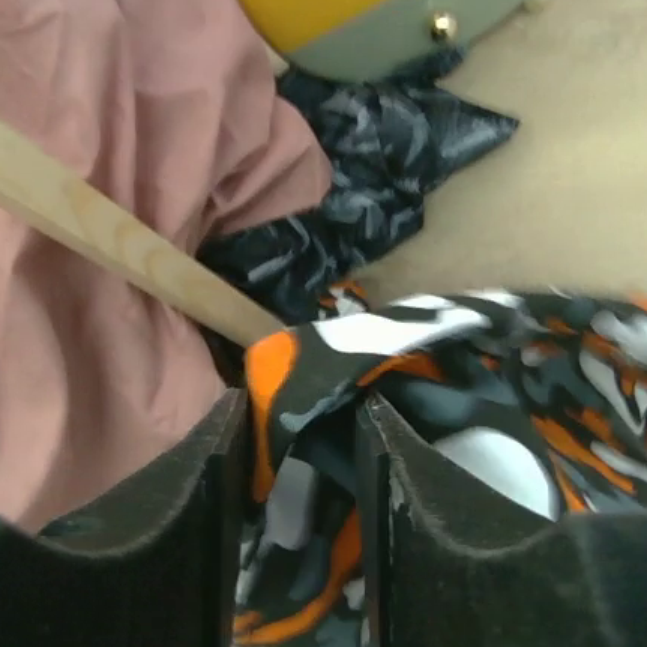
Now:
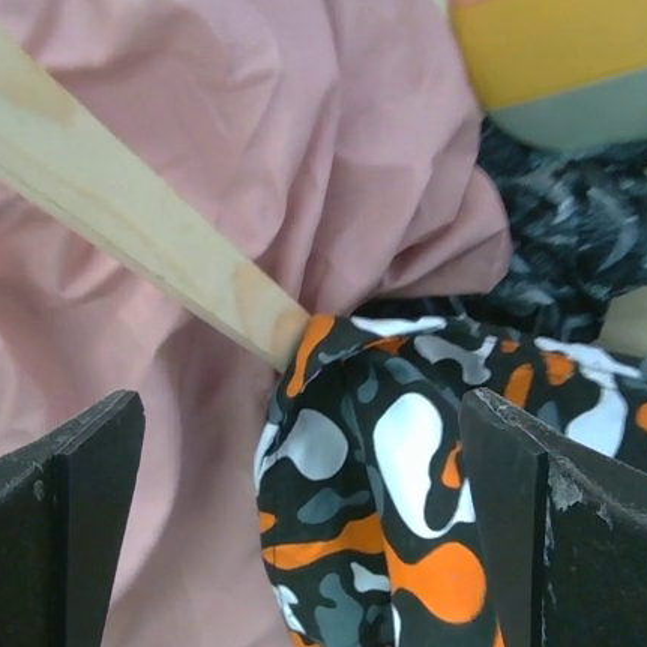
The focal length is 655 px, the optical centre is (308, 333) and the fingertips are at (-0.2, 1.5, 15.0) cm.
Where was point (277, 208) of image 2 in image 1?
[93, 132]
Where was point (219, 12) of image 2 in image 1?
out of view
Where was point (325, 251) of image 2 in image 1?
[152, 176]
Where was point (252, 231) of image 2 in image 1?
[78, 157]
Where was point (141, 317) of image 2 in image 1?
out of view
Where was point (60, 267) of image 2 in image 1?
out of view
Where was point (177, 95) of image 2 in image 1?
out of view
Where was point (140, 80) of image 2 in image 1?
out of view
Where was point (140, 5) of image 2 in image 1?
out of view
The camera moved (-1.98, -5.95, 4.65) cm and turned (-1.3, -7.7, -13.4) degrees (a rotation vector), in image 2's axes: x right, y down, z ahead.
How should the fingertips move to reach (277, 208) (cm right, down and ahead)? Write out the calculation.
Same point in image 1: (93, 132)
Lens distortion: small
Corrected for the turn = (93, 132) rotated by (1.3, 7.7, 13.4) degrees = (237, 88)
Disparity in y = 88 - 208 = -120 px
Pixels from centre = 88 - 333 = -245 px
Depth = (focal length × move down - pixels from centre × move ahead) / disparity = (655 × (-5.95) - (-245) × 4.65) / (-120) = (-3897.25 - (-1139.25)) / (-120) = -2758 / (-120) = 23.0 cm
Right of the camera = (x - centre x) × depth / focal length = (277 - 308) × 23.0 / 655 = -1.1 cm
Down from the camera = (y - centre y) × depth / focal length = (208 - 333) × 23.0 / 655 = -4.4 cm
From the fingertips = (right, down, depth) - fingertips = (-1.1, -4.4, 23.0) - (-0.2, 1.5, 15.0) = (-0.9, -5.9, 8.0) cm
Would closing now pinch that exact spot? no
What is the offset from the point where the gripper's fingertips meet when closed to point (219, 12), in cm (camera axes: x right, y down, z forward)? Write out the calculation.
Same point in image 1: out of view, so can't triangulate
Depth ≈ 20.3 cm
Right of the camera = (x - centre x) × depth / focal length = (219 - 308) × 20.3 / 655 = -2.8 cm
Down from the camera = (y - centre y) × depth / focal length = (12 - 333) × 20.3 / 655 = -9.9 cm
From the fingertips = (right, down, depth) - fingertips = (-2.8, -9.9, 20.3) - (-0.2, 1.5, 15.0) = (-2.6, -11.4, 5.3) cm
Would closing now pinch that exact spot? no
